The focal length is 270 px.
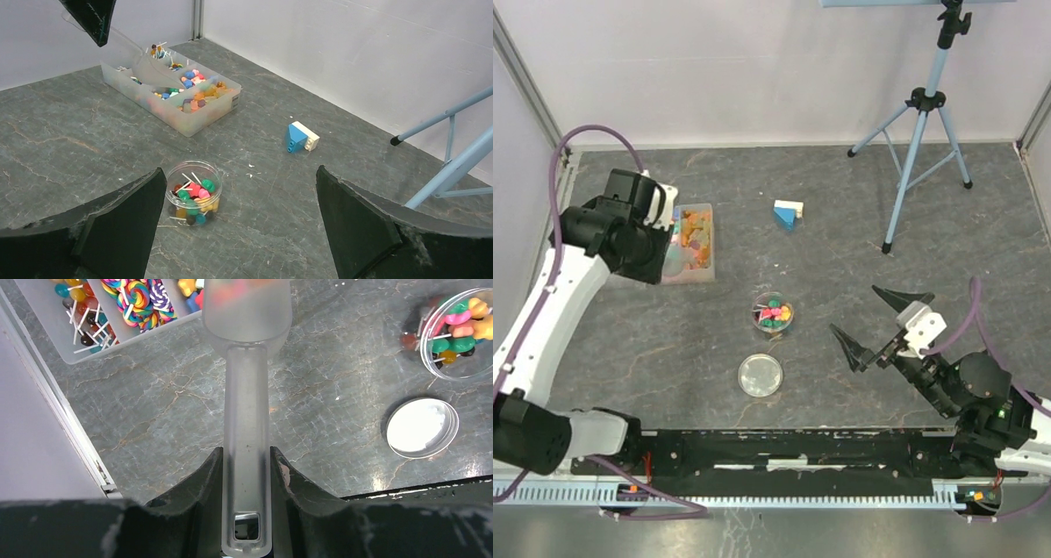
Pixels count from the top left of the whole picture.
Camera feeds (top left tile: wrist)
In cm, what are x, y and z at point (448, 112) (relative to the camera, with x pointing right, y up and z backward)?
(36.5, 4.8, -48.3)

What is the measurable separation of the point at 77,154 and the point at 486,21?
0.780 metres

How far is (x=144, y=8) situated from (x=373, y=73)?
2.200 ft

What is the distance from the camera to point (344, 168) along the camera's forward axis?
1.763 ft

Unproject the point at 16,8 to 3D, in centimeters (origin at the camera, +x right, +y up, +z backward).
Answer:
(-49.8, 28.4, -57.2)

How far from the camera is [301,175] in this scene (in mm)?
504

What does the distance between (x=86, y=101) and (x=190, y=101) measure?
0.221 meters

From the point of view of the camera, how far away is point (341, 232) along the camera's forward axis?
11.1 cm

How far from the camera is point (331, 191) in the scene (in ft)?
0.405

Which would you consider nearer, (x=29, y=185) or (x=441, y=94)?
(x=29, y=185)

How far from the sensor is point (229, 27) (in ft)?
2.894

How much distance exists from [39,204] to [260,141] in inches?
15.25

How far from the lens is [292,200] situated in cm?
45.5

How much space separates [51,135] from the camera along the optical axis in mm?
479

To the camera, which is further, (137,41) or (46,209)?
(137,41)

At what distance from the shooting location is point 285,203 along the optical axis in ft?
1.471

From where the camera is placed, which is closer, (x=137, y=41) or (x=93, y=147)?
(x=93, y=147)
